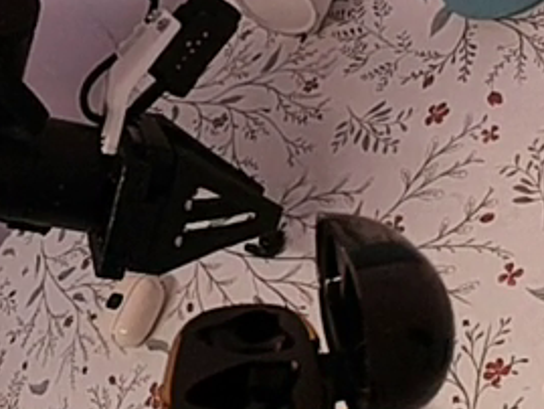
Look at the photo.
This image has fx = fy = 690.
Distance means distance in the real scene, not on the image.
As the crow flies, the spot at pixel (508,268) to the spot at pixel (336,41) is 264 millimetres.
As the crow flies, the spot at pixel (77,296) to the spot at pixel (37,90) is 297 millimetres.
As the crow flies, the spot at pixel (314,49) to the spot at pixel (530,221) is 266 millimetres.
